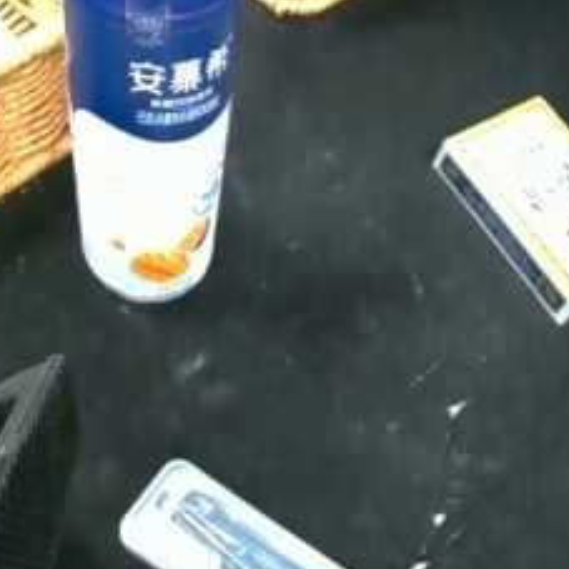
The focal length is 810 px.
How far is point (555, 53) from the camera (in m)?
0.421
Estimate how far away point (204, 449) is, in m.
0.303
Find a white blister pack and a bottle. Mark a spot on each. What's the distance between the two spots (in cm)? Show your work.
White blister pack: at (206, 540), depth: about 28.0 cm
Bottle: at (151, 1), depth: about 19.0 cm
Gap in the image plane: about 14.3 cm
Depth gap = 28.0 - 19.0 = 9.0 cm
Distance = sqrt(gap in the image plane^2 + depth gap^2) = sqrt(14.3^2 + 9.0^2) = 16.9 cm
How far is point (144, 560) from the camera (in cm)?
28.1
